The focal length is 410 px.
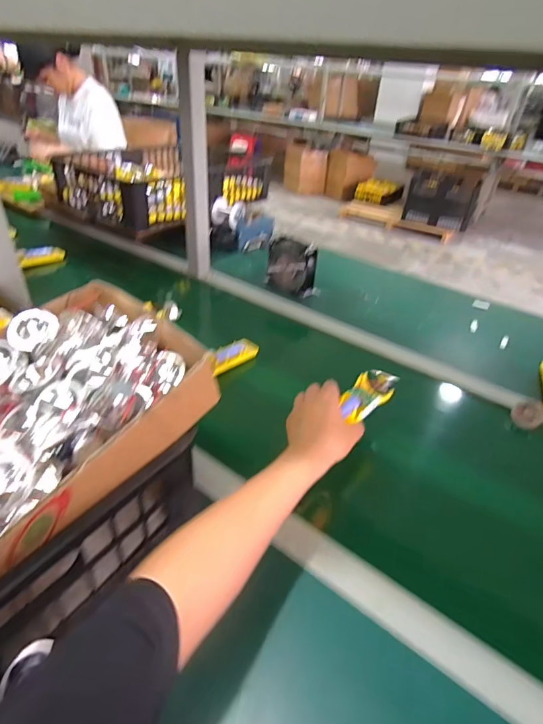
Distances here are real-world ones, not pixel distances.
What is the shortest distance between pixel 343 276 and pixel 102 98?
1.406 m

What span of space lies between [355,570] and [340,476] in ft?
0.528

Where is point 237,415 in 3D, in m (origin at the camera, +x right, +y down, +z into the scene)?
(-0.085, 0.132, 1.079)

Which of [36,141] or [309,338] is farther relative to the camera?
[36,141]

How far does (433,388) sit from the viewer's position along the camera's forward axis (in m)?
0.834

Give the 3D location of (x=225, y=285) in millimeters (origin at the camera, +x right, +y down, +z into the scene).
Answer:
(-115, -198, 1035)

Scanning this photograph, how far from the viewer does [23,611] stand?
0.361 meters

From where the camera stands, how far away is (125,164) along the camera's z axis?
124.5cm

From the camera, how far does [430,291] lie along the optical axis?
103.6cm

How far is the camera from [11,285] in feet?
2.279

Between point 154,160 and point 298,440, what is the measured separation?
1274 millimetres

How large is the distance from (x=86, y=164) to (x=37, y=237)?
0.336 metres

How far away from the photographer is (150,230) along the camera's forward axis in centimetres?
107.9

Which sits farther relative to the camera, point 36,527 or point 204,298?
point 204,298

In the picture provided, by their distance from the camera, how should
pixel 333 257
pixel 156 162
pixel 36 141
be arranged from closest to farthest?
1. pixel 333 257
2. pixel 156 162
3. pixel 36 141

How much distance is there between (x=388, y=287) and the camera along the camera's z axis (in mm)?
1055

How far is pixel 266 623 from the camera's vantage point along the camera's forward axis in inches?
17.12

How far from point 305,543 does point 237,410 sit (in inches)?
23.23

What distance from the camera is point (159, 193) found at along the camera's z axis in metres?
1.053

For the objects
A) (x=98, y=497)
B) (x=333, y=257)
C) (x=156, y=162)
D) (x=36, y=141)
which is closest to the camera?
(x=98, y=497)

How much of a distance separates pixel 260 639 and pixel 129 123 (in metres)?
2.725

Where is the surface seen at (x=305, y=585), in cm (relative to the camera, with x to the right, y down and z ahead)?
(3.8, 23.8, 46.5)

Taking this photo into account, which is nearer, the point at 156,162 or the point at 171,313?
the point at 171,313
